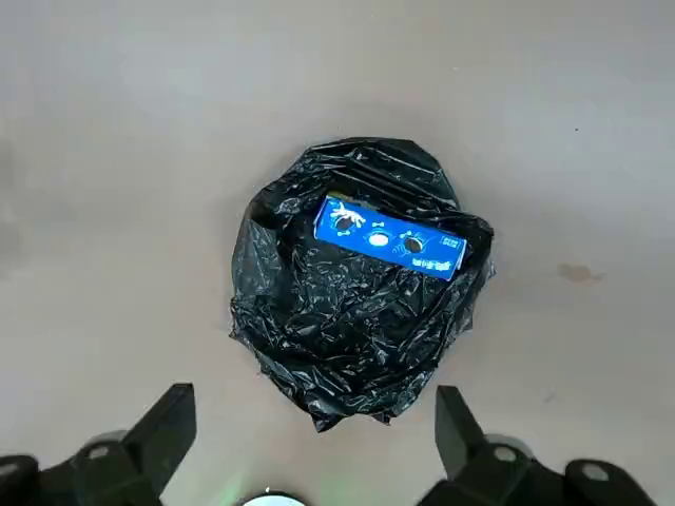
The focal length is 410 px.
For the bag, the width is 341 millimeters.
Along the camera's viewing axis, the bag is 577 millimeters out.
